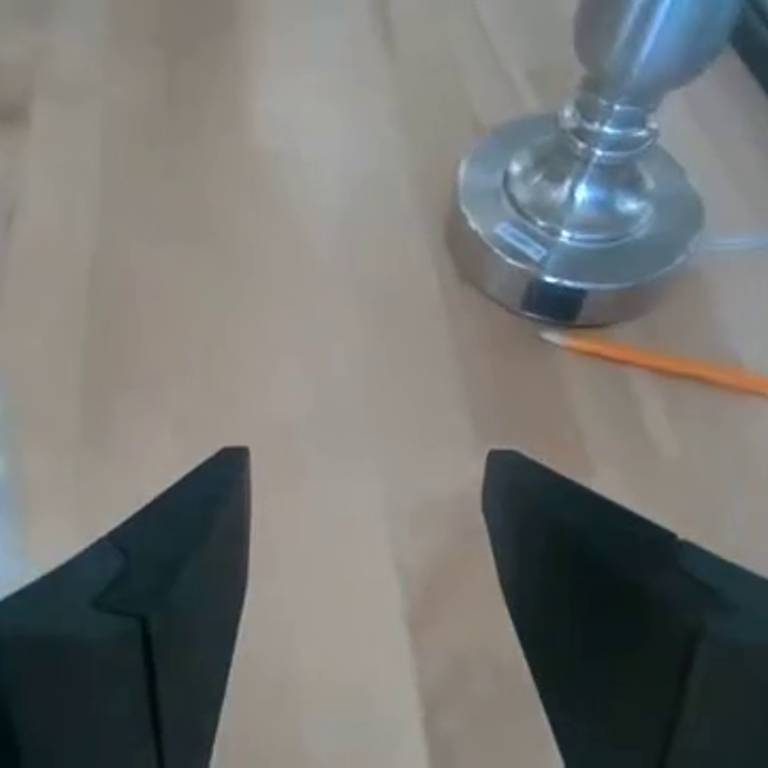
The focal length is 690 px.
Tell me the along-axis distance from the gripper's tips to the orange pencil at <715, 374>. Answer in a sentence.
Projected onto the approach axis, the distance from the fingertips to the orange pencil at <715, 374> comes to 0.221 m.

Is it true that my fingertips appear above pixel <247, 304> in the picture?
No.

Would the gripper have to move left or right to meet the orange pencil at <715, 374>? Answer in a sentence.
The lateral correction needed for the orange pencil at <715, 374> is to the right.

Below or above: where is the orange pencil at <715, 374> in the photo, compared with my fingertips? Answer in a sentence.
The orange pencil at <715, 374> appears above the fingertips in the photo.

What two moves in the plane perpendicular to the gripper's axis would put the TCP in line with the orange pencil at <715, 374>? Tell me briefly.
Move 0.193 m right and 0.058 m down.

